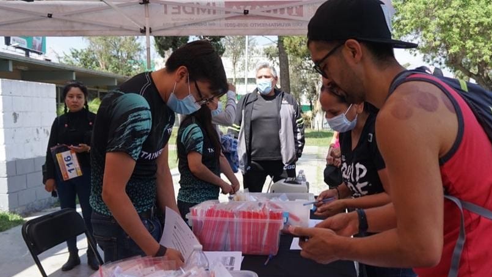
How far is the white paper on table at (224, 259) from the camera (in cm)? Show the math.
Edges: (206, 257), (243, 257)
Physical size ~ 15.9 cm
Size in pixels = 243 - 206 = 37 px
Focal length ~ 480 px
Distance = focal length * physical size / size in pixels = 480 * 15.9 / 37 = 206.3 cm
